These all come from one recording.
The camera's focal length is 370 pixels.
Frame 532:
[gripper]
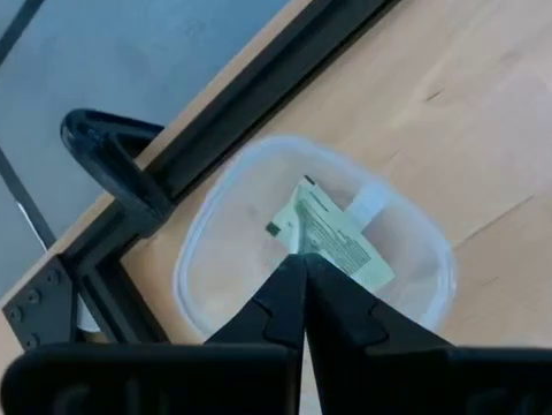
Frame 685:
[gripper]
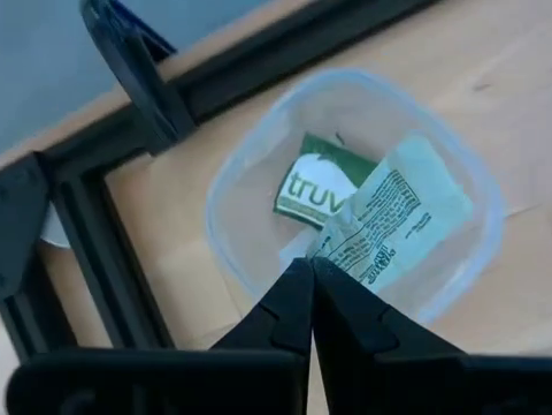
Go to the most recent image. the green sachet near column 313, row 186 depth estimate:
16.2 centimetres
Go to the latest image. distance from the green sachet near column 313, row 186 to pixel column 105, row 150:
10.0 centimetres
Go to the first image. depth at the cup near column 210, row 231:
19.5 centimetres
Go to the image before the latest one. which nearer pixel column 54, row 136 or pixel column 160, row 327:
pixel column 160, row 327
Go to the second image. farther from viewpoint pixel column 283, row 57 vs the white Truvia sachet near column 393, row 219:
pixel column 283, row 57
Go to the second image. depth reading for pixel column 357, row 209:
12.3 centimetres
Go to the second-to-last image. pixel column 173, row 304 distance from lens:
20.7 centimetres
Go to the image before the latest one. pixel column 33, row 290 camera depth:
20.9 centimetres
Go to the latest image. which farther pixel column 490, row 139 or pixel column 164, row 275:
pixel column 164, row 275
